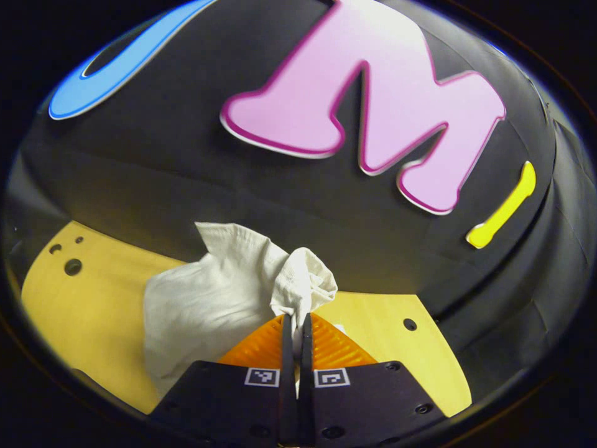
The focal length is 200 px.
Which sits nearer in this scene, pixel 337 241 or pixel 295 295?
pixel 295 295

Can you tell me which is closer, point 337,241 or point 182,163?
point 182,163

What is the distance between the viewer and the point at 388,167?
0.196 meters

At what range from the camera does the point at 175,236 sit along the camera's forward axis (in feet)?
0.827

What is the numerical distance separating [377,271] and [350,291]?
110mm

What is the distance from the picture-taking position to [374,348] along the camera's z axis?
331 mm

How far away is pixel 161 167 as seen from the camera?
0.172 metres

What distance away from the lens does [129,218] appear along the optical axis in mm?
223

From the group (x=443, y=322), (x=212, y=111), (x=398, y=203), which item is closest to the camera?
(x=212, y=111)

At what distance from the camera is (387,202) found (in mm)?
229

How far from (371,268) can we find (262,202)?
0.240 m

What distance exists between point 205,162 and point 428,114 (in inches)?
9.63

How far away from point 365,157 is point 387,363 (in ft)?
0.648

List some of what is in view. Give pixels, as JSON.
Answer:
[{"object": "white trousers", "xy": [213, 305]}, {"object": "table", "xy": [83, 298]}]

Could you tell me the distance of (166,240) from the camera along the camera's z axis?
261 mm

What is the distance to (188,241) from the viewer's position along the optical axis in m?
0.262

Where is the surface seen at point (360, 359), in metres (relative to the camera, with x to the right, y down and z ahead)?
(0.030, 0.074, 0.072)

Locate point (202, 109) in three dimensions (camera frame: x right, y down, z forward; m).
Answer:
(-0.087, -0.118, 0.137)
